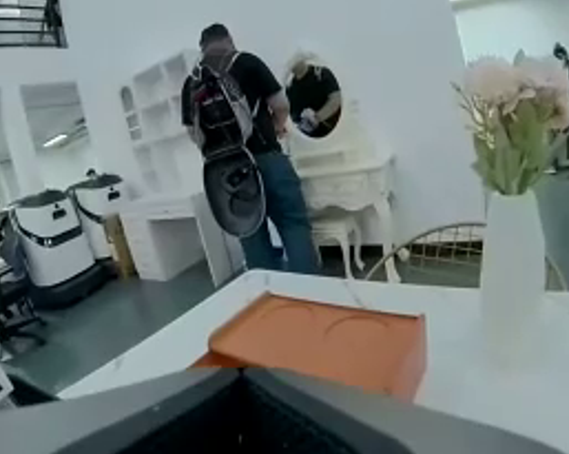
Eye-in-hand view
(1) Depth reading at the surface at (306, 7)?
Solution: 2.05 m
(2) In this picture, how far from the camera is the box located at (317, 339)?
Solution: 0.40 m
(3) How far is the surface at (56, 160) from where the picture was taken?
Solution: 6.37 m
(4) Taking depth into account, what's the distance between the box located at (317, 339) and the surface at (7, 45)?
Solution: 4.54 m
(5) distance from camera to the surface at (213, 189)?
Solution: 1.66 m
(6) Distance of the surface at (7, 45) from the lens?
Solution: 2.75 m
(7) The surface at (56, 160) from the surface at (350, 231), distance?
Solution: 7.07 m
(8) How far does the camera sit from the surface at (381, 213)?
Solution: 1.94 m
